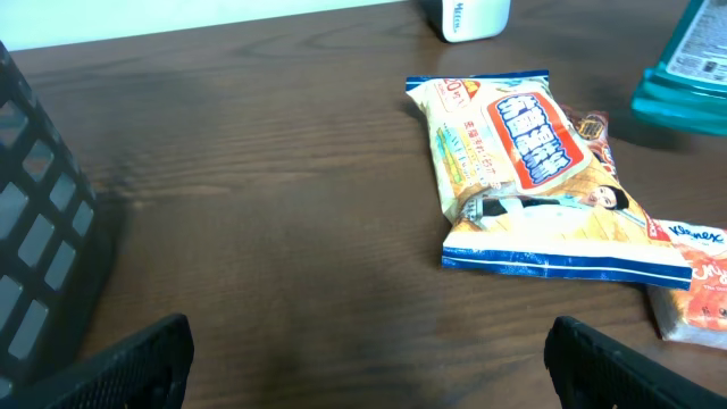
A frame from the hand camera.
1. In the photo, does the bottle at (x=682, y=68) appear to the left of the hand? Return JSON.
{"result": false}
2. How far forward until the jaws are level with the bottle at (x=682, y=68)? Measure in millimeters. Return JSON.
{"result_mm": 205}
